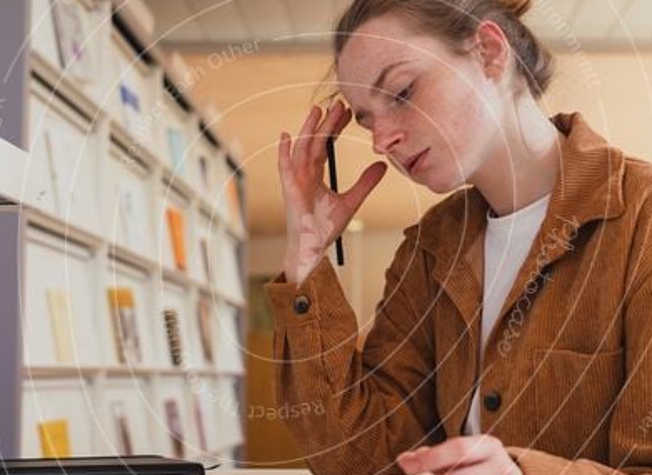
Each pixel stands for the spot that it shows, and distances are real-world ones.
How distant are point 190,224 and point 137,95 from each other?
98cm

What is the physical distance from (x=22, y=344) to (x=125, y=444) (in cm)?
100

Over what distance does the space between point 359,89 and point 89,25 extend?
5.94 ft

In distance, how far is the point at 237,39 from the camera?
4.89 metres

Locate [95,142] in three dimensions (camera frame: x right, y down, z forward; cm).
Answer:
(-62, -26, 293)

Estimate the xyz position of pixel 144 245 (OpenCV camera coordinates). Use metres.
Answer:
(-0.58, 0.03, 3.46)

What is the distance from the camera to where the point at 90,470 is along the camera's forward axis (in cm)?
98

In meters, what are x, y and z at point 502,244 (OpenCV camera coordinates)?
(0.19, 0.01, 1.15)

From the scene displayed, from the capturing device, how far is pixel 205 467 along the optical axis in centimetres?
120

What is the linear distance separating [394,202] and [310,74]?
11.7ft

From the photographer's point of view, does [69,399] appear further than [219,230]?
No

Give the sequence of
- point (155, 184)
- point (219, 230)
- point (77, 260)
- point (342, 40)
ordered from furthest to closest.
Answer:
1. point (219, 230)
2. point (155, 184)
3. point (77, 260)
4. point (342, 40)

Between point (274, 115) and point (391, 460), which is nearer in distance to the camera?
point (391, 460)

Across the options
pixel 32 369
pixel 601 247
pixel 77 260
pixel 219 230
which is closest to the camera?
pixel 601 247

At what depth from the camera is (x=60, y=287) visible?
2.56m

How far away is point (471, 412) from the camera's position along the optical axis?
1.08 metres

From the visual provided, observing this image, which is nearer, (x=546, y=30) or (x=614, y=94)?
(x=546, y=30)

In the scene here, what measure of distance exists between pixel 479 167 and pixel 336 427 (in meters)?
0.31

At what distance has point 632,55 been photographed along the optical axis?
5.11 m

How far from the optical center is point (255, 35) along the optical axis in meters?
4.93

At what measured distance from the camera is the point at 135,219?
133 inches

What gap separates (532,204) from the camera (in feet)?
3.73

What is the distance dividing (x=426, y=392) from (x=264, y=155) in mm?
5659
